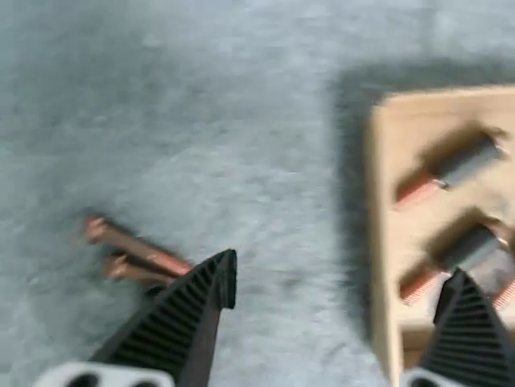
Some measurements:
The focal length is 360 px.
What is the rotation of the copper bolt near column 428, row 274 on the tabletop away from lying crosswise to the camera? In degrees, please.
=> 47
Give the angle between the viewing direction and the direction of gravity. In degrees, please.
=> 6
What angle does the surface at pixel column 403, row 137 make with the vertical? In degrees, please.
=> 89
